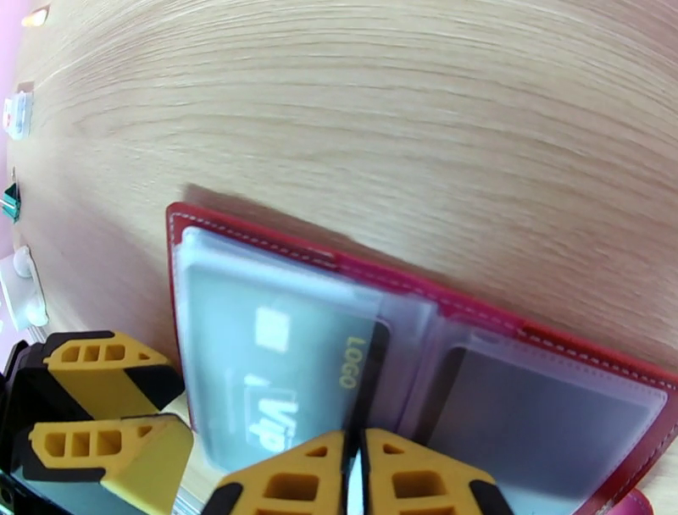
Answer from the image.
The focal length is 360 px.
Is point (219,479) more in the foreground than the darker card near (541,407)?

no

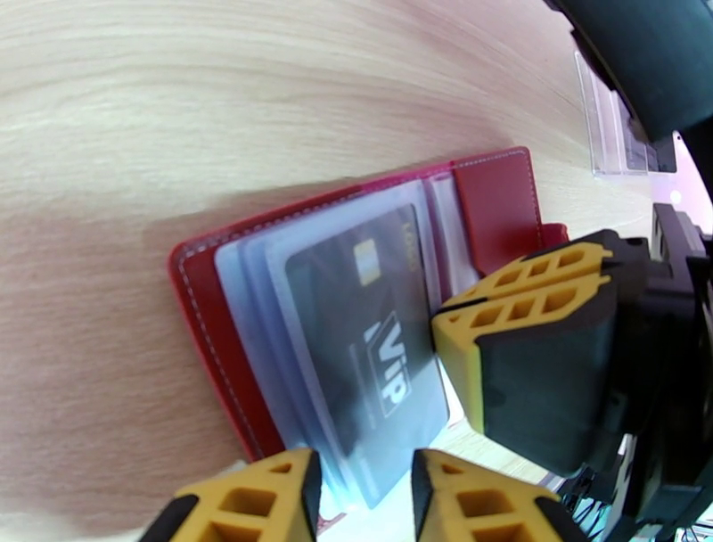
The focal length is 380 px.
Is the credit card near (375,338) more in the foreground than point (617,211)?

yes

